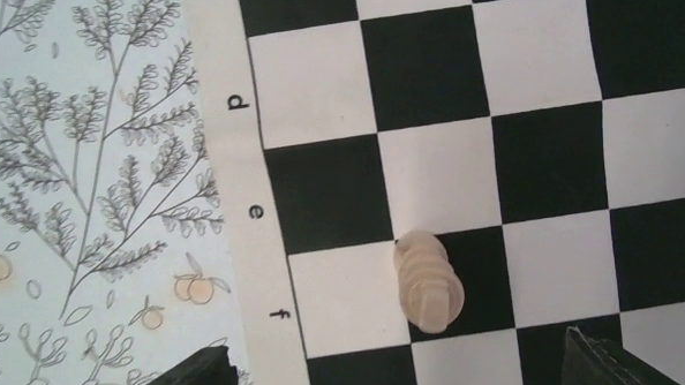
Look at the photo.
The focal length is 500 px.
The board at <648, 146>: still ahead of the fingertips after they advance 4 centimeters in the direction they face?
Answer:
yes
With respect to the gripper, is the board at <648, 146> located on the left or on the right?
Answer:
right
